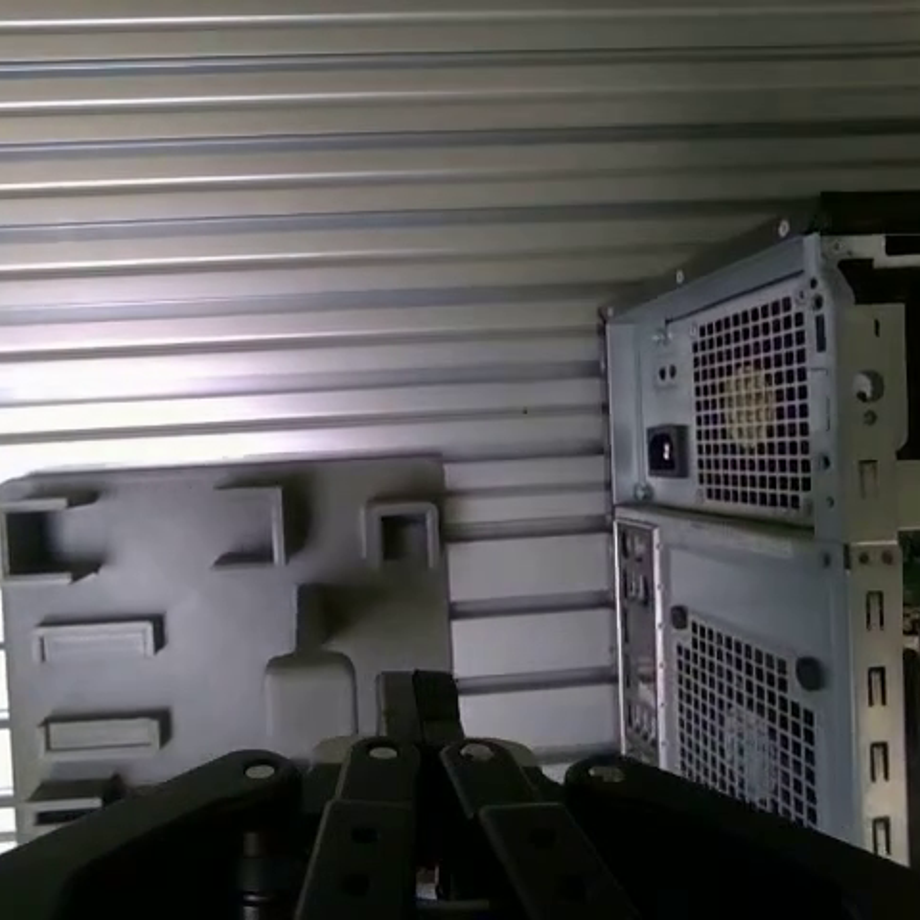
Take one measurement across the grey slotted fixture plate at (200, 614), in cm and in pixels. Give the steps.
True span ≈ 21.4 cm
Edges: (8, 657), (449, 637)
Span in pixels = √((449 − 8)² + (657 − 637)²) = 441 px
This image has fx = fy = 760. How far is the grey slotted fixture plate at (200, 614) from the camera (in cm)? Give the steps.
Distance from the camera = focal length × true span ÷ span in pixels = 760 × 21.4 ÷ 441 = 36.9 cm
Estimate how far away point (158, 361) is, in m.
0.372
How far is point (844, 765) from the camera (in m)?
0.220
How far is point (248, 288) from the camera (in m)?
0.373
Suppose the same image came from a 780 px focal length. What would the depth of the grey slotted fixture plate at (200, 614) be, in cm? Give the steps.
Distance from the camera = focal length × true span ÷ span in pixels = 780 × 21.4 ÷ 441 = 37.9 cm
